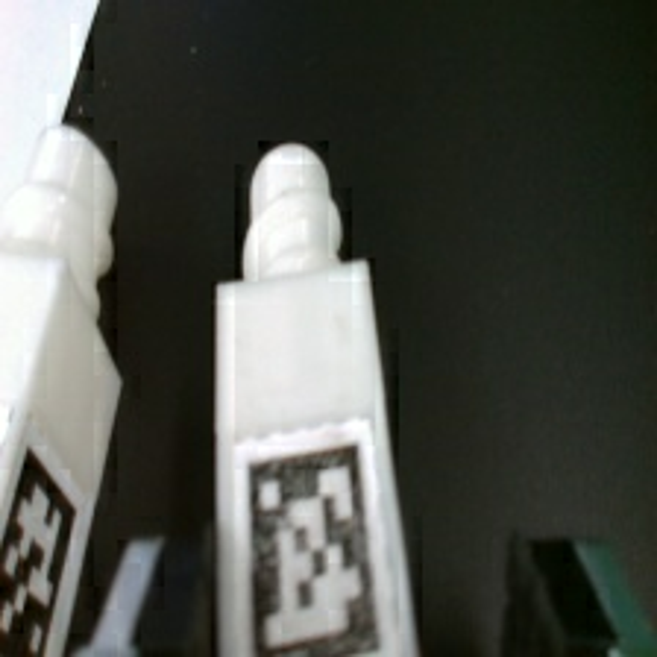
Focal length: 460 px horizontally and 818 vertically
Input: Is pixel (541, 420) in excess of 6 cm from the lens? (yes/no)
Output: Yes
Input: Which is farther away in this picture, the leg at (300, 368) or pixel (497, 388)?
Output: Pixel (497, 388)
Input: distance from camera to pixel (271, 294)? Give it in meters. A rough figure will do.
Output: About 0.09 m
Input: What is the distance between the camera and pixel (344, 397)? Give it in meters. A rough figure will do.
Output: About 0.09 m
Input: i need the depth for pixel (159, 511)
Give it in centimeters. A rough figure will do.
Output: About 11 cm
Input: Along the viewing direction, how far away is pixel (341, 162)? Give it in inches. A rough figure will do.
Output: About 6 in
